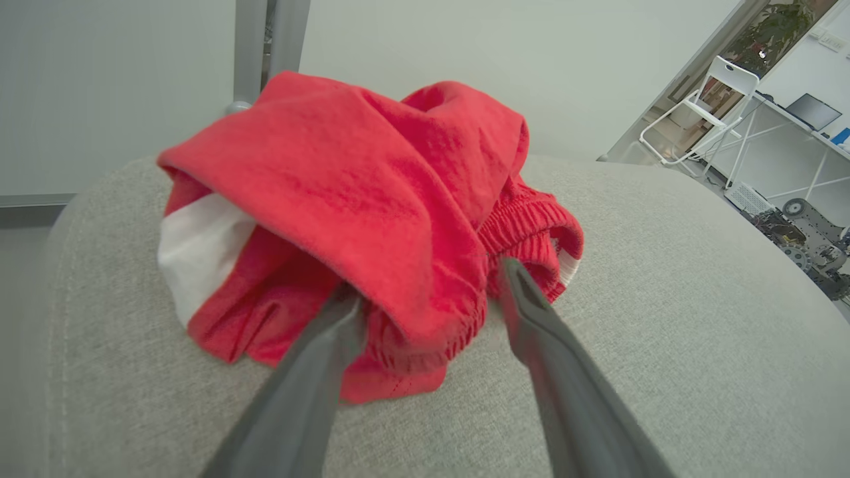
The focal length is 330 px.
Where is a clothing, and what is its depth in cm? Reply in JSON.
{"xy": [343, 184], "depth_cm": 9.5}
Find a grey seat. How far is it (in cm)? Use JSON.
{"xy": [712, 332], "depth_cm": 26.8}
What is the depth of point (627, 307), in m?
0.243
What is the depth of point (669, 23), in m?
0.691
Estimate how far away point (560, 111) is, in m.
0.763
